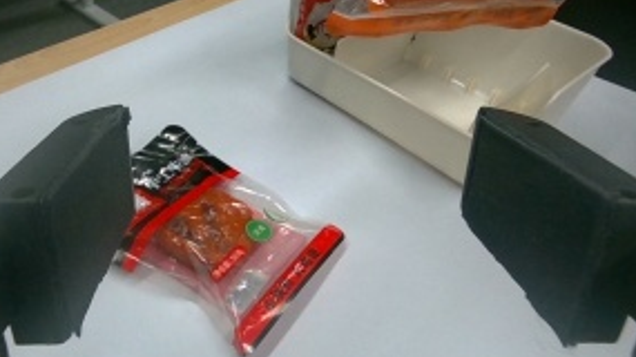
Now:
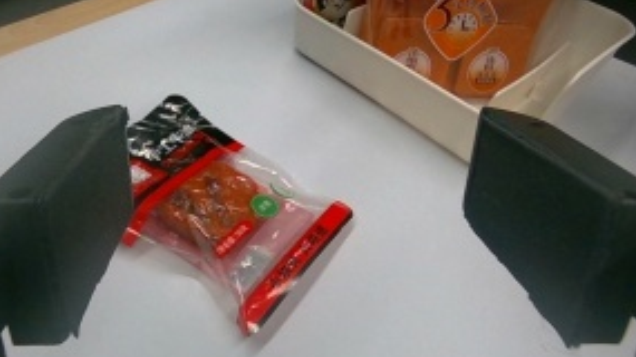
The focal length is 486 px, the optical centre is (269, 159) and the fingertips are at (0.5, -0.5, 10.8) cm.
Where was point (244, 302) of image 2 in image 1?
[239, 324]
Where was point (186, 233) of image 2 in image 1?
[184, 258]
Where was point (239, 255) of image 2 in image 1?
[235, 278]
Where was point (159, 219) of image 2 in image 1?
[158, 245]
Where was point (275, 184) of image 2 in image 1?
[269, 209]
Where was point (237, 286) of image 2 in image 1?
[233, 309]
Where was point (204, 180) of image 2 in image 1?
[201, 207]
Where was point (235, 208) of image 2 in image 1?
[230, 233]
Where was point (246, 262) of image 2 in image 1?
[242, 284]
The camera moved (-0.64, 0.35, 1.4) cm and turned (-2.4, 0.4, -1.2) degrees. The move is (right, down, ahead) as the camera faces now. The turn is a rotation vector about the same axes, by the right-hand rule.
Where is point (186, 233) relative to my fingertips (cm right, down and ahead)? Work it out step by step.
In image 1: (184, 258)
Lens distortion: small
Corrected for the turn = (184, 258) rotated by (2.4, -0.4, 1.2) degrees = (179, 235)
Disparity in x = 179 - 186 = -7 px, too small to triangulate
Estimated depth ≈ 27.5 cm
Right of the camera = (x - centre x) * depth / focal length = (186 - 269) * 27.5 / 486 = -4.7 cm
Down from the camera = (y - centre y) * depth / focal length = (233 - 159) * 27.5 / 486 = 4.2 cm
From the fingertips = (right, down, depth) - fingertips = (-4.7, 4.2, 27.5) - (0.5, -0.5, 10.8) = (-5.2, 4.7, 16.7) cm
If I closed now, would that point be between the fingertips? no
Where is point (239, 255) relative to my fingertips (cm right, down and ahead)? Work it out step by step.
In image 1: (235, 278)
Lens distortion: small
Corrected for the turn = (235, 278) rotated by (2.4, -0.4, 1.2) degrees = (230, 256)
Disparity in x = 230 - 239 = -9 px, too small to triangulate
Estimated depth ≈ 27.0 cm
Right of the camera = (x - centre x) * depth / focal length = (239 - 269) * 27.0 / 486 = -1.7 cm
Down from the camera = (y - centre y) * depth / focal length = (255 - 159) * 27.0 / 486 = 5.3 cm
From the fingertips = (right, down, depth) - fingertips = (-1.7, 5.3, 27.0) - (0.5, -0.5, 10.8) = (-2.2, 5.8, 16.2) cm
If I closed now, would that point be between the fingertips? no
